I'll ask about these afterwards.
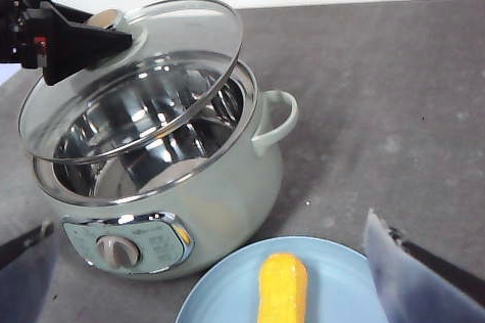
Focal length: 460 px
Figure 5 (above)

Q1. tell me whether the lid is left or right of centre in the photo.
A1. left

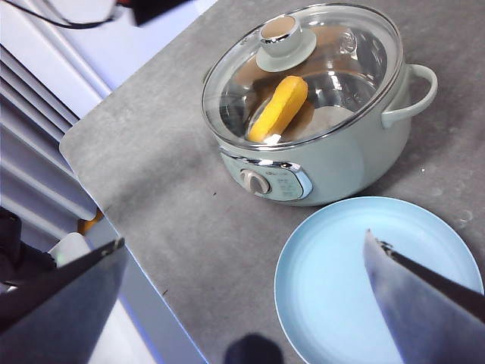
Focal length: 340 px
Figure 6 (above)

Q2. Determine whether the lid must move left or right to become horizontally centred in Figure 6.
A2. left

